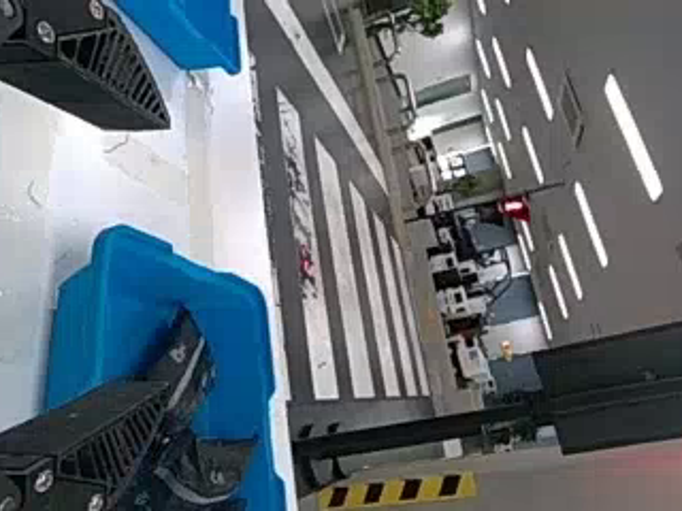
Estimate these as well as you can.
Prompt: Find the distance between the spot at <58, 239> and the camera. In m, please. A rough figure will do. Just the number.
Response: 0.4

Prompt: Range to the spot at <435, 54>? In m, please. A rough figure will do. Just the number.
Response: 7.9

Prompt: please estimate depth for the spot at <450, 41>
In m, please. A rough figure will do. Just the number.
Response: 7.8

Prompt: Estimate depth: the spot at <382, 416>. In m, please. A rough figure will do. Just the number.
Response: 3.9

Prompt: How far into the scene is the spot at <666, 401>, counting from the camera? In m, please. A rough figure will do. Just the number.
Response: 1.4

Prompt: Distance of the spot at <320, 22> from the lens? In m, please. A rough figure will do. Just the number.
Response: 5.7

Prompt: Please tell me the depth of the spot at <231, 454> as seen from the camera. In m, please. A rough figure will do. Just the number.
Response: 0.4

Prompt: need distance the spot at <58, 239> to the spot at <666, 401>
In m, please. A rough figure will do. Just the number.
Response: 1.7

